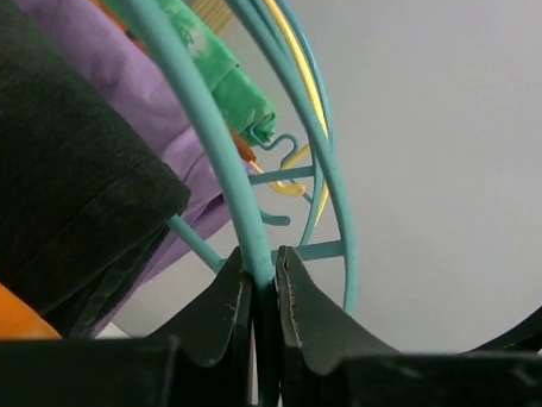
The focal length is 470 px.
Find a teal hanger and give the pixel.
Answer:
(191,89)

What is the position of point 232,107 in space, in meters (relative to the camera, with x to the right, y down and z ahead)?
(-0.037, -0.091, 0.440)

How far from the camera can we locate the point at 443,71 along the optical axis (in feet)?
1.829

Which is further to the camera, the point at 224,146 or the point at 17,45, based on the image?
the point at 17,45

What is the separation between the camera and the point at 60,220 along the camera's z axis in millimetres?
200

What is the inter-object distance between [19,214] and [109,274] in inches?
2.03

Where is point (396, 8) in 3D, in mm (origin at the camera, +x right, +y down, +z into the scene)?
(146, -227, 539)

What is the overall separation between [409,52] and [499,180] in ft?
0.659

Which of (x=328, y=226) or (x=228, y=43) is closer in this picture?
(x=228, y=43)

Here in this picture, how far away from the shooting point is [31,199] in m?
0.201

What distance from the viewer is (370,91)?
22.68 inches

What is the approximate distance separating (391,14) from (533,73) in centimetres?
18.1

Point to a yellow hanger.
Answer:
(287, 30)

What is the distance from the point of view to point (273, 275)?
0.375 ft

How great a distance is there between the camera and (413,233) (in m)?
0.635

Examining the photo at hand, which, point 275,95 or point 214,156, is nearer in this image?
point 214,156

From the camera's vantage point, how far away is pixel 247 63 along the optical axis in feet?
1.839

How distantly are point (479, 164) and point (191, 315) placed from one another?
1.902ft

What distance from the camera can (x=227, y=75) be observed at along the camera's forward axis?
43.8cm
